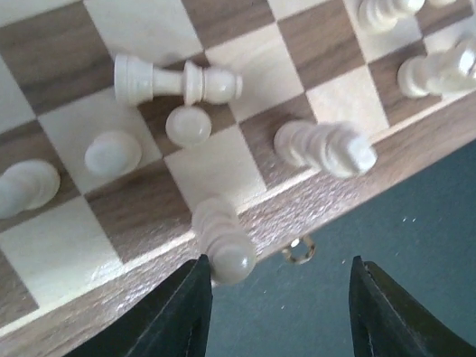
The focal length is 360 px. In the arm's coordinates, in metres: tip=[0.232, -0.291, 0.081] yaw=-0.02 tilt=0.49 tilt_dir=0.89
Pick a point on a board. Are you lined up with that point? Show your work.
Board: at (263, 8)
Where the gripper would land: (245, 230)
Gap right in the image ≈ 0.007 m
Gap up in the image ≈ 0.087 m
Image right, in the arm's axes = (cos(yaw), sin(yaw)) = (cos(-0.02), sin(-0.02)) = (1.000, -0.020)
Image up, in the arm's axes = (-sin(yaw), cos(yaw)) = (0.020, 1.000)
Move = gap right × image right + gap up × image up = 0.007 × (1.000, -0.020) + 0.087 × (0.020, 1.000) = (0.009, 0.087) m
Target = tip + move = (0.232, -0.291) + (0.009, 0.087) = (0.241, -0.204) m
Distance to move = √(0.009² + 0.087²) = 0.087 m
Lined up (within 0.02 m)? 0.087 ≥ 0.02, so no
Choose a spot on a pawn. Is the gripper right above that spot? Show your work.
Pawn: at (28, 184)
Where the gripper would land: (245, 230)
Gap right in the image ≈ -0.068 m
Gap up in the image ≈ 0.025 m
Image right, in the arm's axes = (cos(yaw), sin(yaw)) = (cos(-0.02), sin(-0.02)) = (1.000, -0.020)
Image up, in the arm's axes = (-sin(yaw), cos(yaw)) = (0.020, 1.000)
Move = gap right × image right + gap up × image up = -0.068 × (1.000, -0.020) + 0.025 × (0.020, 1.000) = (-0.068, 0.026) m
Target = tip + move = (0.232, -0.291) + (-0.068, 0.026) = (0.164, -0.265) m
Distance to move = √((-0.068)² + 0.026²) = 0.073 m
Lined up (within 0.02 m)? 0.073 ≥ 0.02, so no
